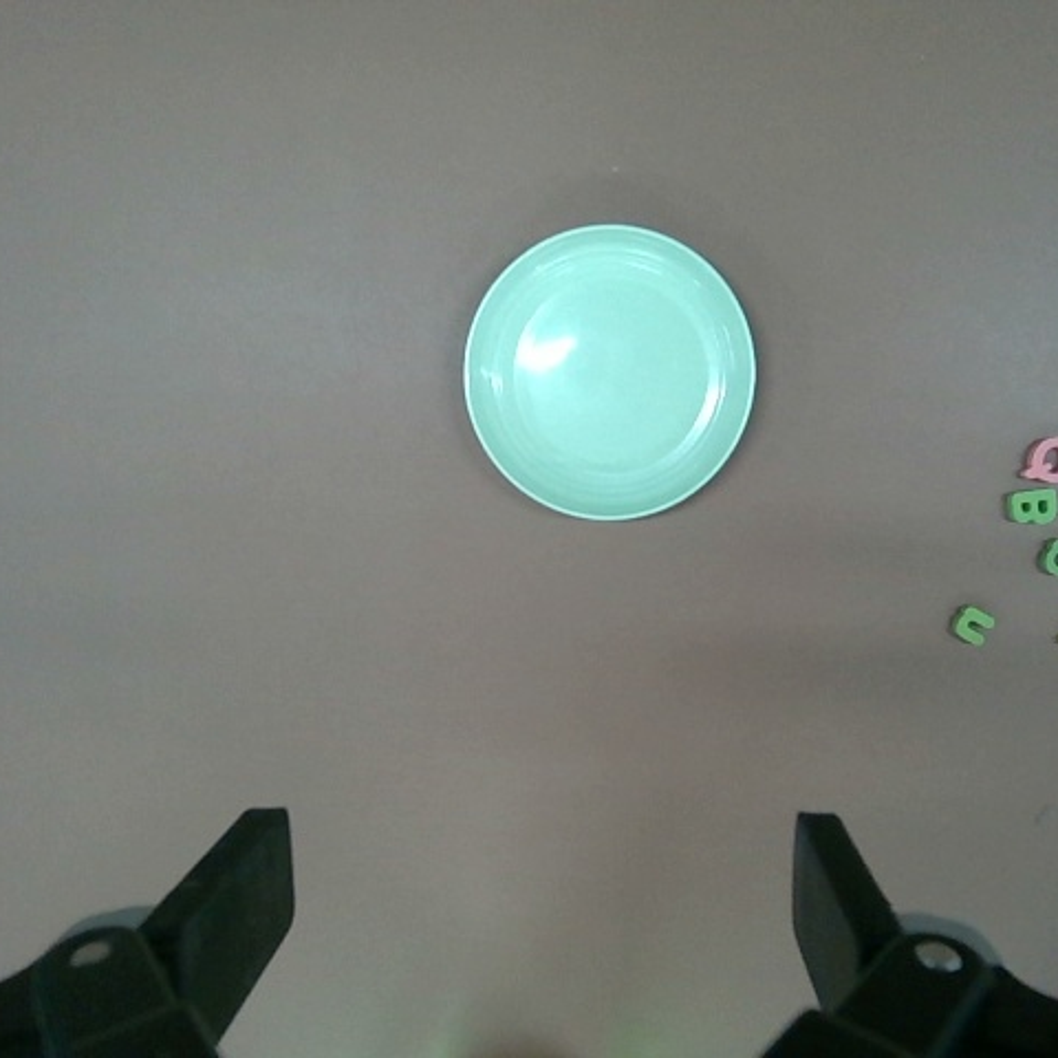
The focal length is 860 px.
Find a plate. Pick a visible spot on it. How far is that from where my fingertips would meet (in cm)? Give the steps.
Where the fingertips would meet: pixel (542, 861), depth ≈ 16.4 cm
Plate: pixel (611, 353), depth ≈ 60.5 cm
Ahead = object depth - fingertip depth = 60.5 - 16.4 = 44.1 cm
Right of the fingertips ≈ 2.2 cm
Down from the fingertips ≈ -19.3 cm
Distance = √(ahead² + right² + down²) = √(44.1² + 2.2² + (-19.3)²) = 48.2 cm
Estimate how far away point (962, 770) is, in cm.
64.1
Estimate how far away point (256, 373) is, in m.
0.622
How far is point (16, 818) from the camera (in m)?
0.681
